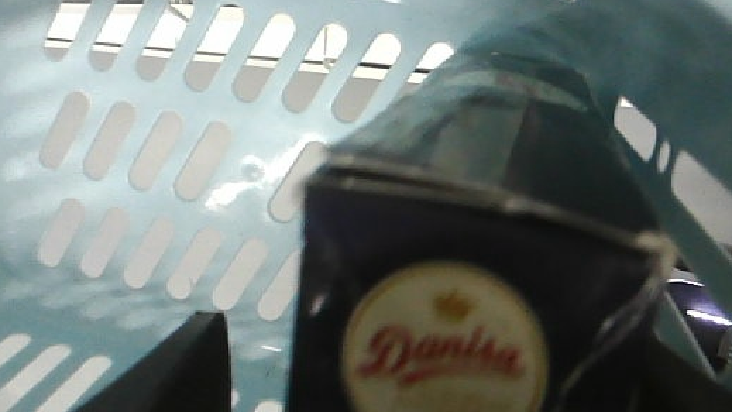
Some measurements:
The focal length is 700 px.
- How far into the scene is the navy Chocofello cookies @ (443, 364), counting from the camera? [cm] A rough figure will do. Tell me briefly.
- The distance from the camera to the navy Chocofello cookies @ (443, 364) is 8 cm.
